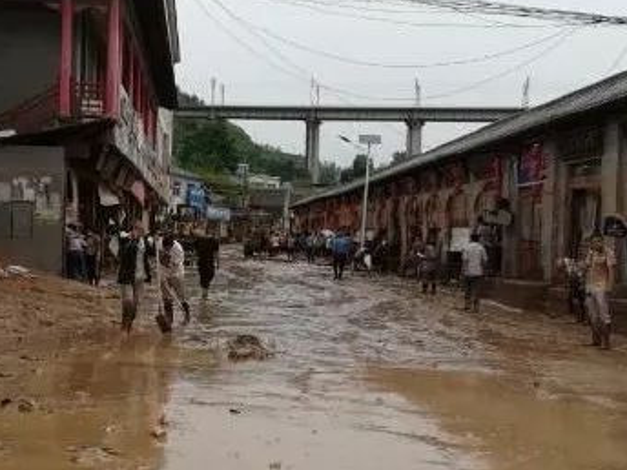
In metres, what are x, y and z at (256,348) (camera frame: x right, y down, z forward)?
(-0.68, 1.34, 12.35)

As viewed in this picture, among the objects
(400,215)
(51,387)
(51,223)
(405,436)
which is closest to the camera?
(405,436)

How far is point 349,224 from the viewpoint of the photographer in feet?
192

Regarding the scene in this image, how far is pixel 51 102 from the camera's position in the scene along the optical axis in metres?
23.5

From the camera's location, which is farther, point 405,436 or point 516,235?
point 516,235

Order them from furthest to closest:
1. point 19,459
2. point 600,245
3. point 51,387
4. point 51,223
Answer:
point 51,223 → point 600,245 → point 51,387 → point 19,459

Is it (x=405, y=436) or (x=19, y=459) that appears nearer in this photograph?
(x=19, y=459)

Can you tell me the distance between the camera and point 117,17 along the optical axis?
2395 cm

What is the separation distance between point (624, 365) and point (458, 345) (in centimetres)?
255

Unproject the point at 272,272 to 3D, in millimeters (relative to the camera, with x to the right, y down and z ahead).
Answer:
(-1521, 1376, 38719)

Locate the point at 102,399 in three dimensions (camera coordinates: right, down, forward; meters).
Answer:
(-1.71, 1.34, 8.49)

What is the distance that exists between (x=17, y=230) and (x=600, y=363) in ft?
46.5

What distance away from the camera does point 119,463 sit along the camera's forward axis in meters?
6.18

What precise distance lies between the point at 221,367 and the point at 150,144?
29340 mm

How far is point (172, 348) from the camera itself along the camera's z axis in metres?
12.6

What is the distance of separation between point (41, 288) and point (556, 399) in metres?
11.6

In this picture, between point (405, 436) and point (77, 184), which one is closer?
point (405, 436)

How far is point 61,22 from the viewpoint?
24168 millimetres

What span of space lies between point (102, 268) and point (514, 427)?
76.4ft

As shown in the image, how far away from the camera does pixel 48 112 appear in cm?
2354

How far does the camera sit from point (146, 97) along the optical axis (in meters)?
38.3

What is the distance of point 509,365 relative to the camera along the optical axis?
12.3 meters

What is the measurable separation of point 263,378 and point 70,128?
14.1 meters
